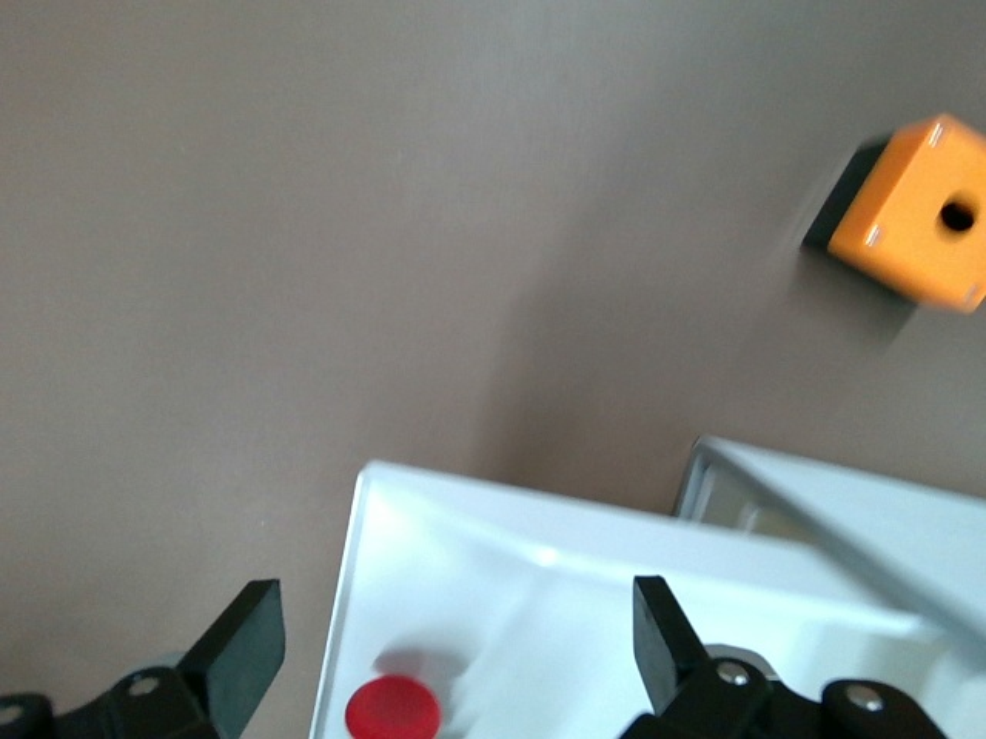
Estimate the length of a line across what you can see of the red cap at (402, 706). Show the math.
Actual size ≈ 3.7 cm
Opposite edges: (347, 706), (439, 706)
Apparent size = 439 - 347 = 92 px
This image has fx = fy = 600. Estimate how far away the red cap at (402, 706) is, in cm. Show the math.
Depth = focal length · actual size / apparent size = 600 · 3.7 / 92 = 24.1 cm
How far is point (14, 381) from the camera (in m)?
0.38
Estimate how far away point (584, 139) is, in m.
0.36
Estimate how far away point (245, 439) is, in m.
0.39
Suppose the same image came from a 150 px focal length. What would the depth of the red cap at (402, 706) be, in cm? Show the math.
Depth = focal length · actual size / apparent size = 150 · 3.7 / 92 = 6.0 cm
